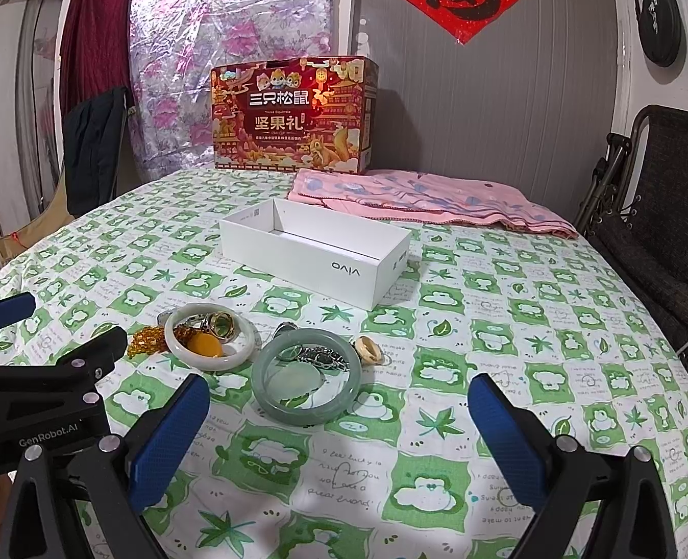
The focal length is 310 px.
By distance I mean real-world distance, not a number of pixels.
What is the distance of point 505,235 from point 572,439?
1.525 ft

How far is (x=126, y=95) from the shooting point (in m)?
0.769

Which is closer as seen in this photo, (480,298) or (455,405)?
(455,405)

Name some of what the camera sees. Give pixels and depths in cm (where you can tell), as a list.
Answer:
- small cream ring (370, 351)
- dark chair (672, 221)
- white bangle (175, 336)
- red gift box (290, 117): 64.5 cm
- green bangle (308, 413)
- folded pink cloth (422, 201): 52.0 cm

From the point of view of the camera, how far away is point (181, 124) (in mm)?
827

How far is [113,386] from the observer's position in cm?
17.0

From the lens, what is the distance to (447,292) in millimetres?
305

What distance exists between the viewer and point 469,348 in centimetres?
23.6

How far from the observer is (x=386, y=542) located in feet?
0.361

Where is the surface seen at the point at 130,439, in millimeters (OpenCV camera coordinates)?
(-57, 43, 62)

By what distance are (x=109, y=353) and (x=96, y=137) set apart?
1140mm

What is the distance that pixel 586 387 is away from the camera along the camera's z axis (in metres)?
0.194

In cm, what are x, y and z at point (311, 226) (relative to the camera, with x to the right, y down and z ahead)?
(-3.8, -6.2, 36.8)

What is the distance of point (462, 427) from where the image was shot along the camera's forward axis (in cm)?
17.2

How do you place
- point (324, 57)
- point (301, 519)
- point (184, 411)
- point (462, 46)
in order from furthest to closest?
point (462, 46)
point (324, 57)
point (301, 519)
point (184, 411)

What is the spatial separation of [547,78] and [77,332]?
1087 mm

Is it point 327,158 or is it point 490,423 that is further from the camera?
point 327,158

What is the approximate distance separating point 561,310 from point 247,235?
0.352 meters
